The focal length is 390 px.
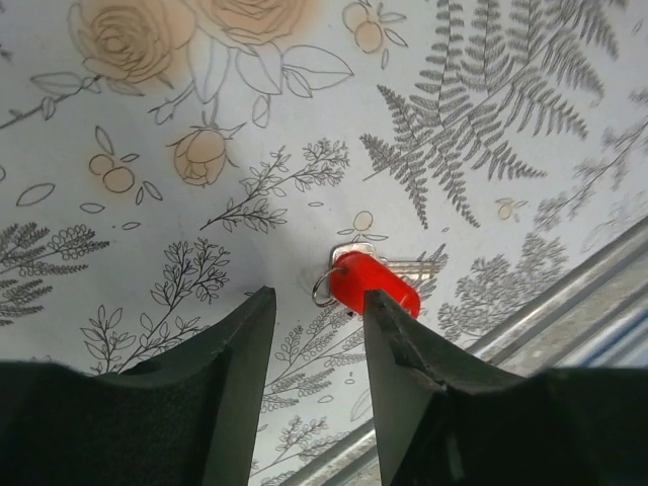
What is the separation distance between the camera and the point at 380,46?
5.53 inches

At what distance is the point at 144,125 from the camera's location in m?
0.121

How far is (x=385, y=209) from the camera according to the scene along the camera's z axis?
0.159m

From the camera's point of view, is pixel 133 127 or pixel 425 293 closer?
pixel 133 127

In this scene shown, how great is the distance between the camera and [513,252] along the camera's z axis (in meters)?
0.191

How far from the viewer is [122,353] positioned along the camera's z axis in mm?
137

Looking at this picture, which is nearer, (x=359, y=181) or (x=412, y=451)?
(x=412, y=451)

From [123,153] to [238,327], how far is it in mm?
67

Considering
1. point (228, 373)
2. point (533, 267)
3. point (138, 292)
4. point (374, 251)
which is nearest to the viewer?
point (228, 373)

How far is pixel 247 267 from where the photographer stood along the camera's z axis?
0.145 meters

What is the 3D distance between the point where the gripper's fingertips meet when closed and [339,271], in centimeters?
1.5

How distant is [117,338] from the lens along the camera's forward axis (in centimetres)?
13.5

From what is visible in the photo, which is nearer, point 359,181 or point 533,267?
point 359,181

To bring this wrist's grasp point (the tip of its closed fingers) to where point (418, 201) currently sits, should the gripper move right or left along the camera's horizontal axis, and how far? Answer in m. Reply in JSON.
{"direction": "right", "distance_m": 0.042}

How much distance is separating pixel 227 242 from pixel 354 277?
0.165 ft

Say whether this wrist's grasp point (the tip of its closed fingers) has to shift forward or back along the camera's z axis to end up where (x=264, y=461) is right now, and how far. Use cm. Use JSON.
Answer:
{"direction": "forward", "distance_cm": 2.2}

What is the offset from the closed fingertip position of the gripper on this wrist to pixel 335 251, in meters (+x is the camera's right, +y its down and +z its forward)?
(0.007, -0.017, 0.007)

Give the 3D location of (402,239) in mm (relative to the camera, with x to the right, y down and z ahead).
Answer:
(32, -4, 166)

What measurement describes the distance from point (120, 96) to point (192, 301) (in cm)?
7.0

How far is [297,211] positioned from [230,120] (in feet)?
0.127

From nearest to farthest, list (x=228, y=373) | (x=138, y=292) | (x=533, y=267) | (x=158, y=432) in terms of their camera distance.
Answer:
(x=158, y=432) < (x=228, y=373) < (x=138, y=292) < (x=533, y=267)

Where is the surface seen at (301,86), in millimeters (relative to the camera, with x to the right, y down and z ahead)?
(-9, -55, 134)

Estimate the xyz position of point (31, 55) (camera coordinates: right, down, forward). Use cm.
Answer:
(-8.1, -5.3, 10.7)

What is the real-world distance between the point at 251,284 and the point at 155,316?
1.38 inches

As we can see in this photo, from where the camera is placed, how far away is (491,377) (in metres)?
0.069

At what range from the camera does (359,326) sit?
17.0 cm

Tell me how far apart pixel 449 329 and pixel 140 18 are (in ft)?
0.567
